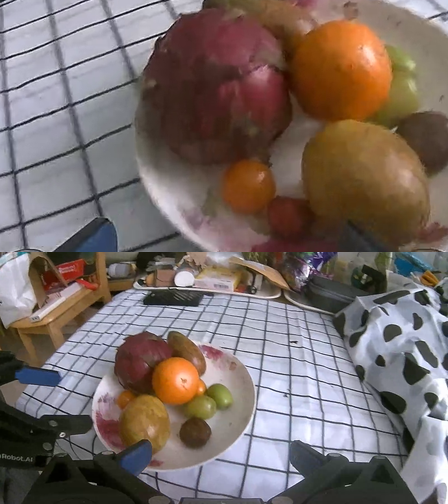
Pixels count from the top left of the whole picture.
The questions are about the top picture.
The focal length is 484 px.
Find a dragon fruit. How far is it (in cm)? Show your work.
Position in the image: (217, 88)
Opposite edges: (200, 11), (227, 165)
Apparent size = √((227 − 200)² + (165 − 11)²) = 156 px
Real size ≈ 7.5 cm
Distance from the camera = focal length × real size / apparent size = 484 × 7.5 / 156 = 23.3 cm
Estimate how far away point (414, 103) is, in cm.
25.1
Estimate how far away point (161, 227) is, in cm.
24.6
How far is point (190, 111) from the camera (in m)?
0.216
